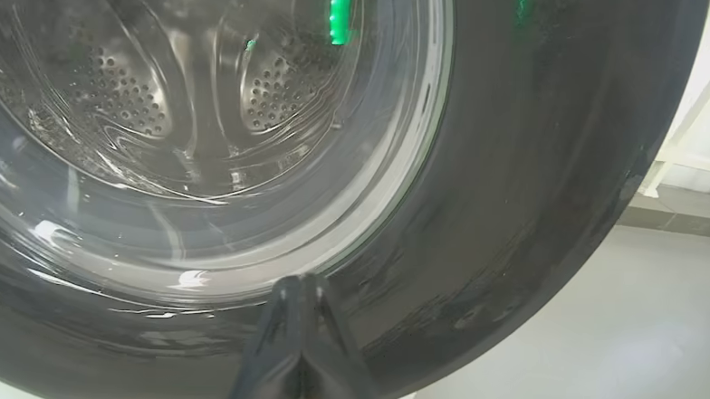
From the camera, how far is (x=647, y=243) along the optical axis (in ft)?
4.298

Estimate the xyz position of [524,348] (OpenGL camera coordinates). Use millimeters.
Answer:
(306, -272, -831)

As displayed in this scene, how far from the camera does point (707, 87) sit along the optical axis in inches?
54.62

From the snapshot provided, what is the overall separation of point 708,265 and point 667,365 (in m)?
0.520

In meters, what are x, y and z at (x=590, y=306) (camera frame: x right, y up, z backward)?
(0.501, -0.230, -0.997)

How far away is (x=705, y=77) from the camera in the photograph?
4.511 feet

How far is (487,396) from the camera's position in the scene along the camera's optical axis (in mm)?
711

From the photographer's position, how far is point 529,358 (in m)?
0.809

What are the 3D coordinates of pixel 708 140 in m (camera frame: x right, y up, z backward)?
(1.103, 0.183, -1.497)

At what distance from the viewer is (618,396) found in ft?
2.605

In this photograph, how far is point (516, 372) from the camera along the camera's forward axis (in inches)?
30.45

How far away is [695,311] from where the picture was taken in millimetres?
1071

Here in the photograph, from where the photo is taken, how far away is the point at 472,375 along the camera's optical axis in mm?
739
